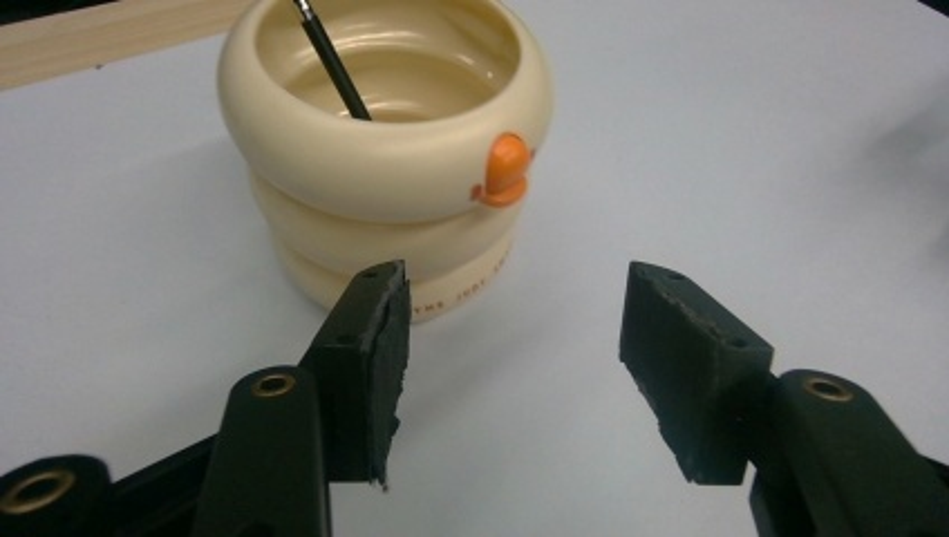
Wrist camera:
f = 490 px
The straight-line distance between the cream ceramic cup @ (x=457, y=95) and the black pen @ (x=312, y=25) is 2.5 in.
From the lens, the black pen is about 6.3 in away.
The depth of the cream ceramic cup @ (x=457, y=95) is 7.9 in.
